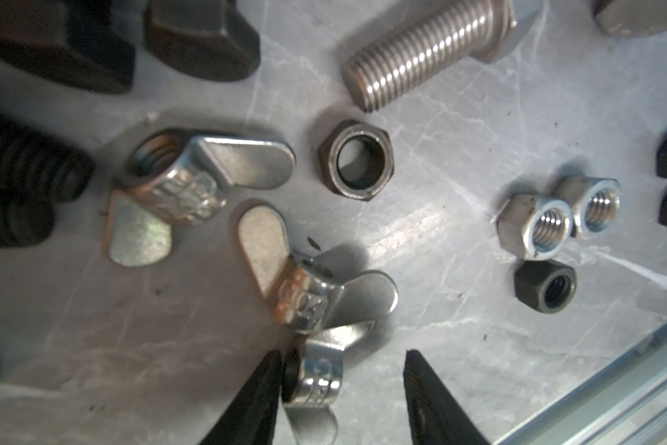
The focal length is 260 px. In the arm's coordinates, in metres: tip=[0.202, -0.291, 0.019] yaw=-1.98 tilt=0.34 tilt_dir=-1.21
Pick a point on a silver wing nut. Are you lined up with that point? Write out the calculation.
Silver wing nut: pixel (318, 381)
Going straight down, the gripper lands at: (342, 368)
Gap right in the image ≈ -0.010 m
Gap up in the image ≈ 0.005 m, after correcting for the viewing angle (in raw pixels, the point is below the landing spot)
Image right, in the arm's axes = (cos(yaw), sin(yaw)) = (cos(-1.98), sin(-1.98)) = (-0.398, -0.917)
Image up, in the arm's axes = (-sin(yaw), cos(yaw)) = (0.917, -0.398)
Move = gap right × image right + gap up × image up = -0.010 × (-0.398, -0.917) + 0.005 × (0.917, -0.398) = (0.009, 0.007) m
New position = tip + move = (0.202, -0.291) + (0.009, 0.007) = (0.211, -0.284) m
Length of the move = √(0.009² + 0.007²) = 0.011 m
Lined up (within 0.02 m)? 0.011 < 0.02, so yes
